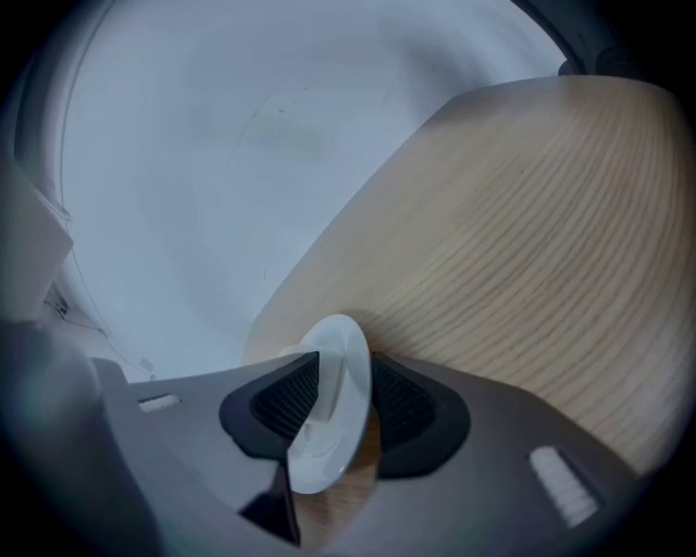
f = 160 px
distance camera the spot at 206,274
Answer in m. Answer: around 0.438 metres
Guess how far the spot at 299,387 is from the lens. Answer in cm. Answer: around 7.7 centimetres
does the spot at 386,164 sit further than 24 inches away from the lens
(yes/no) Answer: no
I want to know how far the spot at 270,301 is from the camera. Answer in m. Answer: around 0.494 metres
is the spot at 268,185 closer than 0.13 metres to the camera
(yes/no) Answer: no
